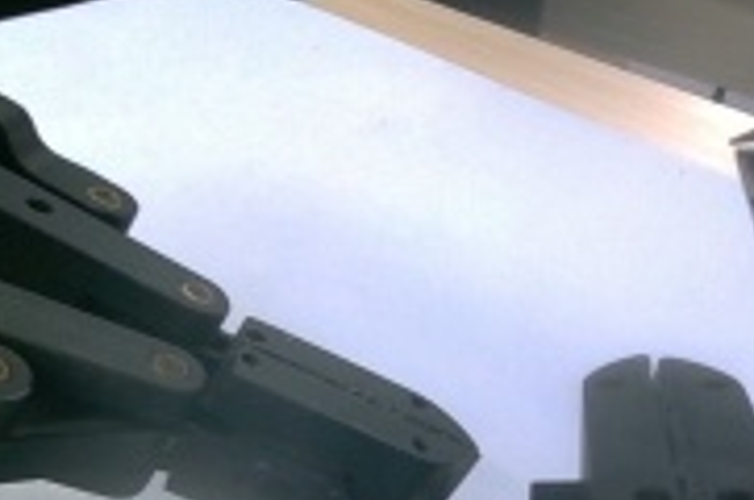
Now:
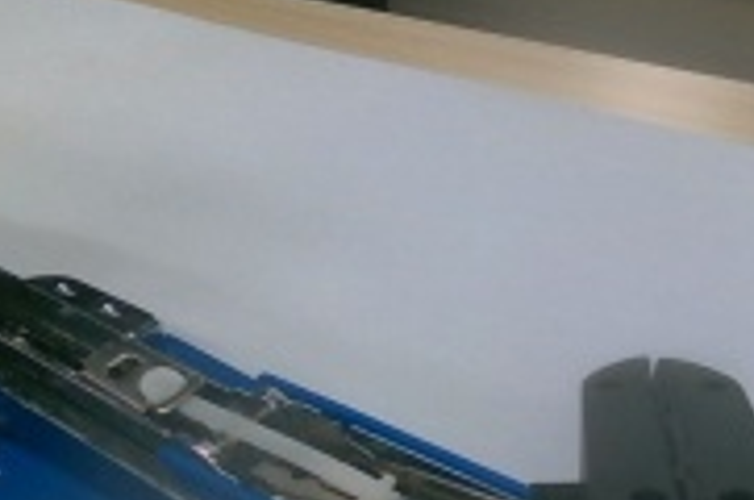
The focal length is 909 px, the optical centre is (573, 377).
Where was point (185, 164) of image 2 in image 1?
[530, 300]
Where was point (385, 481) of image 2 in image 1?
out of view
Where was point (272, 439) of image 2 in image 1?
out of view
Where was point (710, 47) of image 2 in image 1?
out of view
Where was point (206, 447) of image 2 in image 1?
out of view
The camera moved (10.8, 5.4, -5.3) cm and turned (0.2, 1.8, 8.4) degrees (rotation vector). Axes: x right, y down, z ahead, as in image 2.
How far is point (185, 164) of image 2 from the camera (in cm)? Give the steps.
Same point in image 1: (530, 300)
Lens distortion: small
Corrected for the turn = (530, 300) rotated by (-0.2, -1.8, -8.4) degrees = (491, 312)
Disparity in x = 491 - 185 = 306 px
Pixels from centre = 491 - 573 = -82 px
Depth = (focal length × move right - pixels from centre × move ahead) / disparity = (909 × 10.8 - (-82) × (-5.3)) / 306 = (9817.2 - 434.6) / 306 = 9382.6 / 306 = 30.7 cm
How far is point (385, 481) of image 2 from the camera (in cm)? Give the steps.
Same point in image 1: out of view, so can't triangulate
Depth ≈ 14.4 cm
